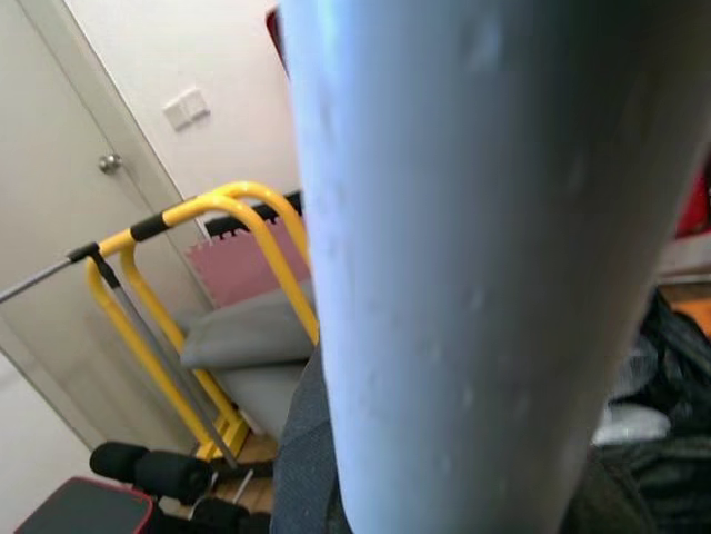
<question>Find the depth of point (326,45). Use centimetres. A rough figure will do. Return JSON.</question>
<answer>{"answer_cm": 5}</answer>
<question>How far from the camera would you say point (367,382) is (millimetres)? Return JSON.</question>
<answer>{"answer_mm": 60}</answer>
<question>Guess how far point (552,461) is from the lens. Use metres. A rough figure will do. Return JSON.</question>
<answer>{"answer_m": 0.06}</answer>
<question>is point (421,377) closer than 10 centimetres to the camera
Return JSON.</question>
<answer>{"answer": true}</answer>
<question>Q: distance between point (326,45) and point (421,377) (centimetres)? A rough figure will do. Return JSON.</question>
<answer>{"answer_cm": 4}</answer>
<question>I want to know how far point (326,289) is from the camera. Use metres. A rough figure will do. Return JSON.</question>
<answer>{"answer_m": 0.06}</answer>
